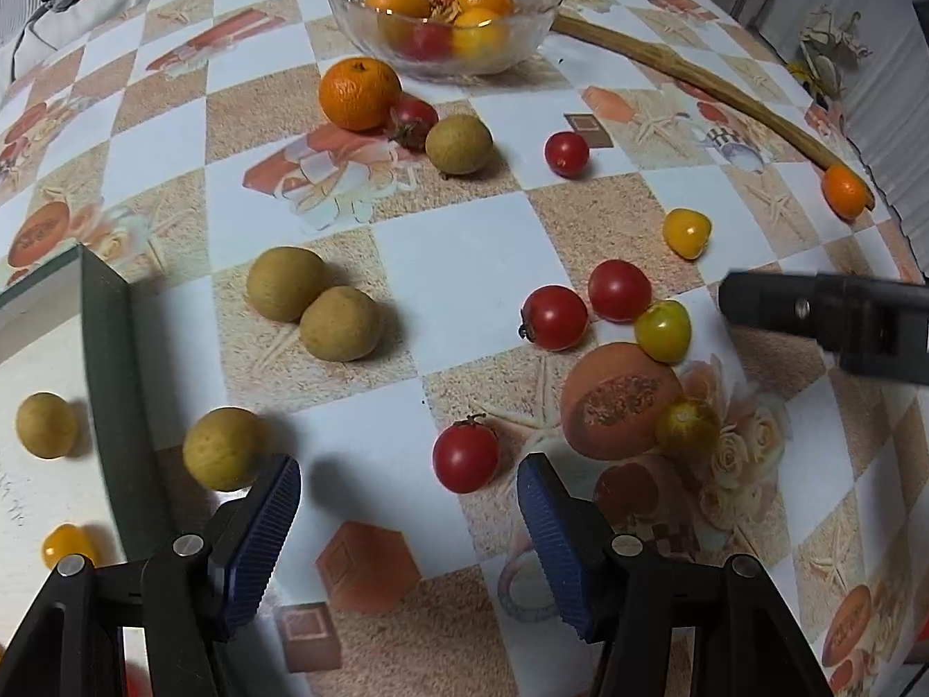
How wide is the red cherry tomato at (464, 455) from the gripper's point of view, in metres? 0.021 m.
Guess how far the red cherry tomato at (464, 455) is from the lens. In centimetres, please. 11.5 cm.
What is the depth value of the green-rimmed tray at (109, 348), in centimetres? 12.9 cm.
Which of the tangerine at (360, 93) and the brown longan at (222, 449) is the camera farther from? The tangerine.
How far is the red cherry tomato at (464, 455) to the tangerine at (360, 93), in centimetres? 14.6 cm.
